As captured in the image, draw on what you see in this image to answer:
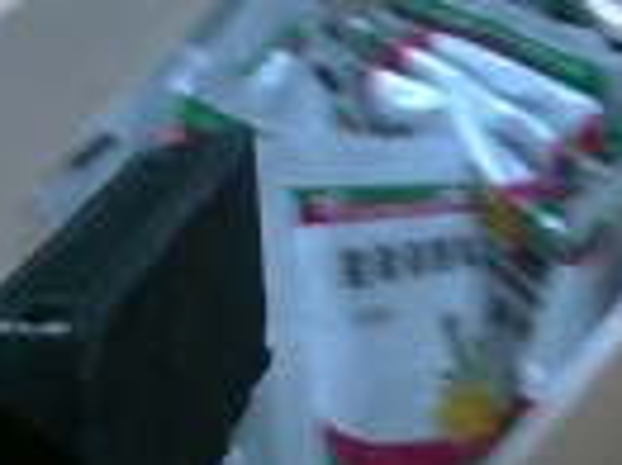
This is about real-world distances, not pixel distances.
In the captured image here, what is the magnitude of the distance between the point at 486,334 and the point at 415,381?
27mm

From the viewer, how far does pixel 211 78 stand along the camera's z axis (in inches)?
8.60

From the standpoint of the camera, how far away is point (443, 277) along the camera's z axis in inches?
8.28

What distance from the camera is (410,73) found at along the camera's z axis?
238 mm

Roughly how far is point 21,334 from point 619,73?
6.83 inches

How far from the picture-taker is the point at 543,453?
0.470ft

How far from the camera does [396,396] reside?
0.20 m

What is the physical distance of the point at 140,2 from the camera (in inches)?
8.85

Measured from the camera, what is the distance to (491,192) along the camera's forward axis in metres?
0.22

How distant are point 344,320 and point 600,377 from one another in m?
0.06

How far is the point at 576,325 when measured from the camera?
20.2cm

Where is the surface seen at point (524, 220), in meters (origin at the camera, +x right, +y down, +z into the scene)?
(0.046, -0.003, 0.220)

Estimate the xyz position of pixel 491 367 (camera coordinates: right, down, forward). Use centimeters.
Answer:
(3.9, 2.9, 21.8)

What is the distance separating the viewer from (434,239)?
21.1 centimetres

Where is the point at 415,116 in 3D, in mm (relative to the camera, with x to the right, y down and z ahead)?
(24, -26, 233)
